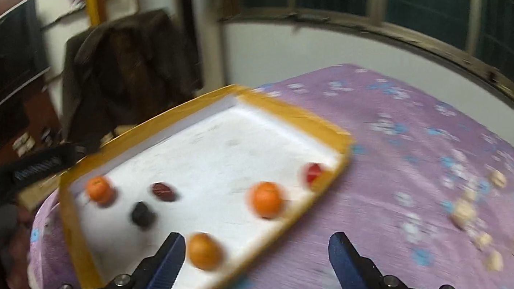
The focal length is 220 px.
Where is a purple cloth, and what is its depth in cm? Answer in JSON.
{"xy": [384, 170], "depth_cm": 26.6}
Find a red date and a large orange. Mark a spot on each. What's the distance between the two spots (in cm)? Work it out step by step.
Red date: pixel (162, 190), depth ≈ 22.6 cm
Large orange: pixel (99, 189), depth ≈ 20.9 cm
Difference across the image ≈ 7.7 cm
Depth difference = 22.6 - 20.9 = 1.7 cm
Straight-line distance = √(difference across the image² + depth difference²) = √(7.7² + 1.7²) = 7.9 cm
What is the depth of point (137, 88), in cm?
79.9
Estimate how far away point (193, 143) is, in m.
0.304
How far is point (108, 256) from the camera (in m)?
0.179
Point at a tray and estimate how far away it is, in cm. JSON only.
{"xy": [77, 239], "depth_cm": 16.6}
